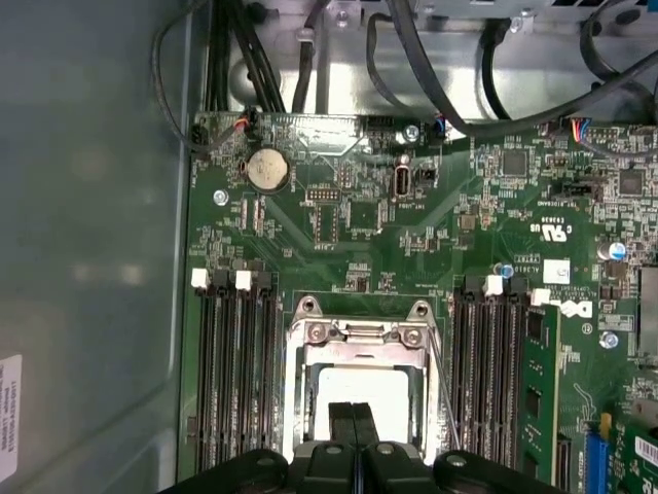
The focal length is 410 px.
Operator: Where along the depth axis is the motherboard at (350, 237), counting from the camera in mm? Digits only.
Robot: 203
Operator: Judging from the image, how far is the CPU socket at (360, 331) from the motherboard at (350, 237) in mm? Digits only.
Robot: 46
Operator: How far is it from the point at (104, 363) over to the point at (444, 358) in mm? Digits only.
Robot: 147
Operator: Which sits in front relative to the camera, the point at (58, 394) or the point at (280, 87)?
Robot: point at (58, 394)
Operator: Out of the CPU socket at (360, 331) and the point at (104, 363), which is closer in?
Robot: point at (104, 363)
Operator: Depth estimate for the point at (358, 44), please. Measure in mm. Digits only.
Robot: 219
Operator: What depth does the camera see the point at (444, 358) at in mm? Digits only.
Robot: 199
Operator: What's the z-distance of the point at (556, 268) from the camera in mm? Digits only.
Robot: 200
